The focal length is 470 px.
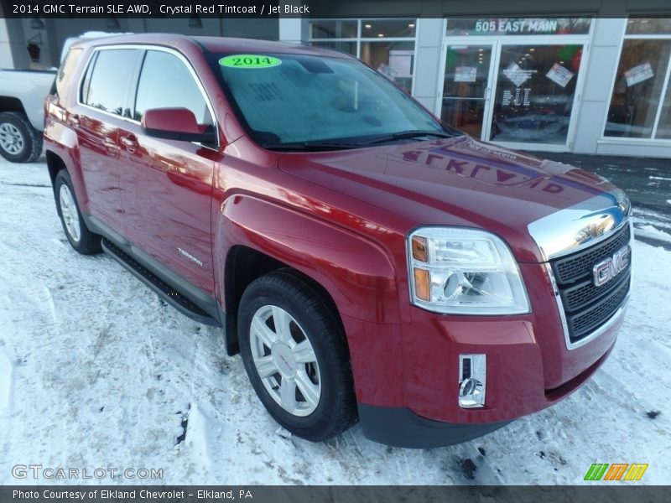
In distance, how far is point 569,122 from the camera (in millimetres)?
10516

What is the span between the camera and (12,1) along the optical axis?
48.6 feet

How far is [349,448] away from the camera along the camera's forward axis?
88.1 inches

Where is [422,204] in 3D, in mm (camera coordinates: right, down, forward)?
(331, -181, 1776)

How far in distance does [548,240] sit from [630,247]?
0.91m

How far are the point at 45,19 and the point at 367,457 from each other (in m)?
18.7

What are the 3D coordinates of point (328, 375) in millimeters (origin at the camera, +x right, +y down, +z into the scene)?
(-30, 517, 1946)

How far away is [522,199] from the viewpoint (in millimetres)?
1888

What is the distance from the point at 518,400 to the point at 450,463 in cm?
63

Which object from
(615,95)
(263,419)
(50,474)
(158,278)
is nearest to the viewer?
(50,474)

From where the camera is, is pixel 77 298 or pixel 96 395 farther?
pixel 77 298

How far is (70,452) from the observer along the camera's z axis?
2148 millimetres

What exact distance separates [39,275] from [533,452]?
391 cm

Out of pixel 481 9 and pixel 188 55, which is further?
pixel 481 9

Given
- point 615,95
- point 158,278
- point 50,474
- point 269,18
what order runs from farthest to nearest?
point 269,18, point 615,95, point 158,278, point 50,474

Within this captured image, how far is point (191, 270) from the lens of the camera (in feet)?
9.05

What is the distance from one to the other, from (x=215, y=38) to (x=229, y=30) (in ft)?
41.8

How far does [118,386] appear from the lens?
8.48 ft

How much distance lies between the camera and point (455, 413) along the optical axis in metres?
1.74

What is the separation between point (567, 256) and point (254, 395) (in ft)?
5.72

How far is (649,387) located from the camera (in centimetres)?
264

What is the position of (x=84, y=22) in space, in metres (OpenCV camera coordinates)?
(-8.50, -7.76, 15.75)
